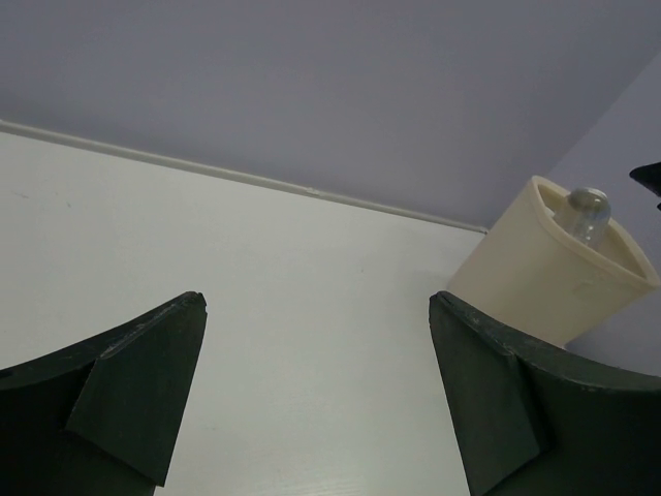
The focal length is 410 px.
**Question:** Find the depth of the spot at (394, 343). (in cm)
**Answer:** Depth: 63.5 centimeters.

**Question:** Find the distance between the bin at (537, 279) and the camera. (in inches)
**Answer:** 22.8 inches, roughly.

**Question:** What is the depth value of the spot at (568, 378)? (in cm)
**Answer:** 7.0 centimeters, roughly.

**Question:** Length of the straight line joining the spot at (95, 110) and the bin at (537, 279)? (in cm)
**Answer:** Somewhere around 73.4 centimeters.

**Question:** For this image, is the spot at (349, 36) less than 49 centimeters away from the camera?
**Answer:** No.

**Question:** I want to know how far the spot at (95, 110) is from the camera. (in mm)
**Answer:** Looks like 647 millimeters.

